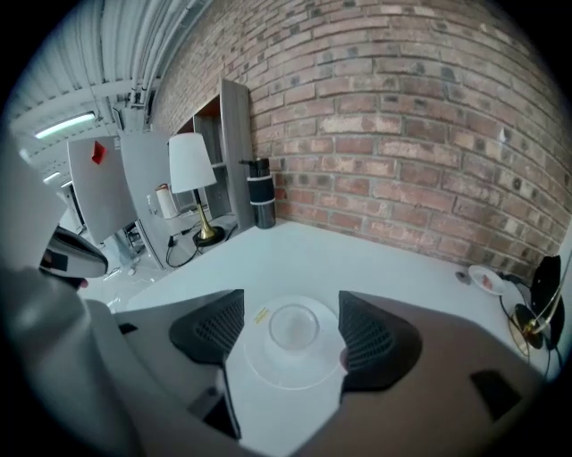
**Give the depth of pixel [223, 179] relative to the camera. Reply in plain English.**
Looks like 676 millimeters.

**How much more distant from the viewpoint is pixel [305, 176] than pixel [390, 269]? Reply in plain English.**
158 millimeters, approximately.

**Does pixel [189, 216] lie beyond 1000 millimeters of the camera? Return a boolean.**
false

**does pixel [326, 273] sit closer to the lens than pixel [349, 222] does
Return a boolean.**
true

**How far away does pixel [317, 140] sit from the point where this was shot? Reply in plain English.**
Looks like 368 millimeters.

